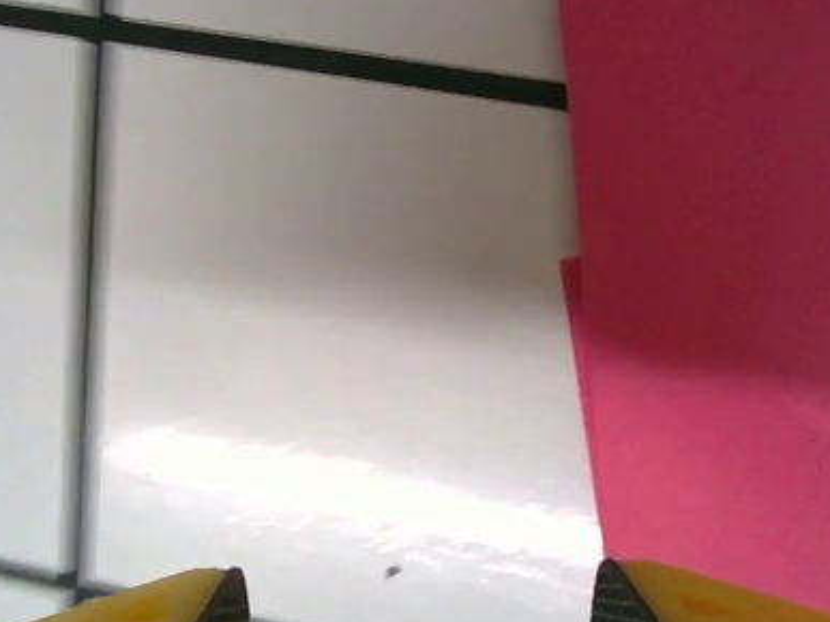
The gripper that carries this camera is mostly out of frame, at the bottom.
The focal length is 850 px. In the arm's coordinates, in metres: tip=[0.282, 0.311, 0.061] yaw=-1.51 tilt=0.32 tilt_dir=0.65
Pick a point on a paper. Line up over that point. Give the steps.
Paper: pixel (790, 95)
Going straight down, the gripper lands at: (470, 450)
Offset right in the image ≈ 0.045 m
Offset up in the image ≈ 0.055 m
Image right, in the arm's axes = (cos(yaw), sin(yaw)) = (cos(-1.51), sin(-1.51)) = (0.061, -0.998)
Image up, in the arm's axes = (-sin(yaw), cos(yaw)) = (0.998, 0.061)
Move = offset right × image right + offset up × image up = 0.045 × (0.061, -0.998) + 0.055 × (0.998, 0.061) = (0.058, -0.042) m
Goal = tip + move = (0.282, 0.311) + (0.058, -0.042) = (0.340, 0.269) m
Length of the move = √(0.058² + (-0.042)²) = 0.072 m
Lined up to begin with (within 0.02 m)? 0.072 ≥ 0.02, so no
